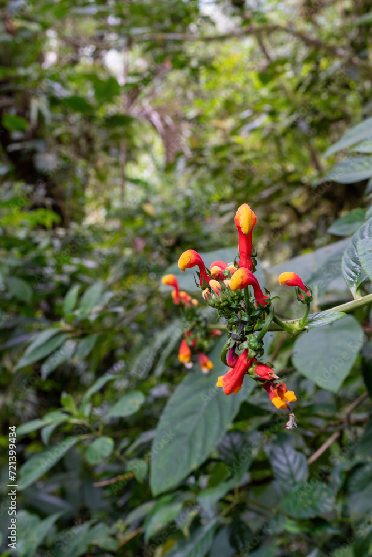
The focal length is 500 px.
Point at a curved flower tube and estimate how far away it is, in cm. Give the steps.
Location: (245, 234)
Edges: (244, 203), (246, 268)
Size in pixels = √((246 − 244)² + (268 − 203)²) = 65 px
Physical size ≈ 3.4 cm
Depth = focal length × physical size ÷ size in pixels = 500 × 3.4 ÷ 65 = 26.2 cm
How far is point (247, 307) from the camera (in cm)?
24.9
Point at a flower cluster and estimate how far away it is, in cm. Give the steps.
Location: (240, 315)
Edges: (238, 208), (285, 425)
Size in pixels = √((285 − 238)² + (425 − 208)²) = 222 px
Physical size ≈ 11.5 cm
Depth = focal length × physical size ÷ size in pixels = 500 × 11.5 ÷ 222 = 25.9 cm
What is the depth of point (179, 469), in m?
0.38
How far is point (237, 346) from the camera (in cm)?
26.4
